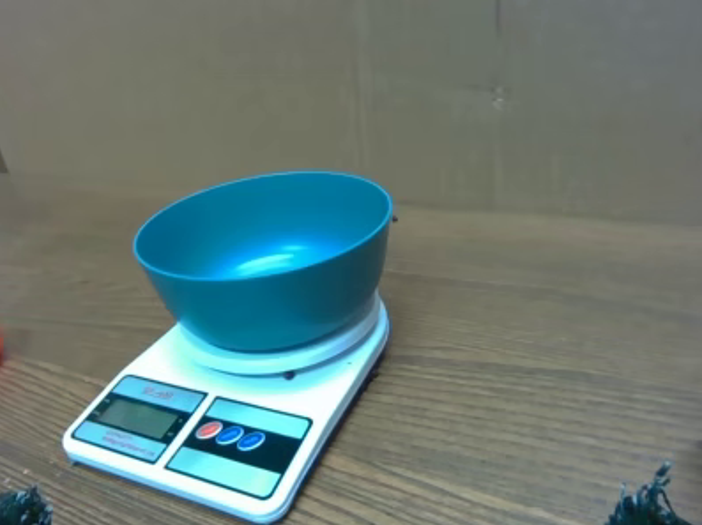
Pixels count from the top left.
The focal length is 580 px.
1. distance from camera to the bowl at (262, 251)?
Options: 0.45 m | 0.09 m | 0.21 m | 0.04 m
0.45 m
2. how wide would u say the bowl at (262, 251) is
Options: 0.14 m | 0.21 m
0.14 m
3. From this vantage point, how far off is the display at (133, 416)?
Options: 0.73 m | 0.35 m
0.35 m
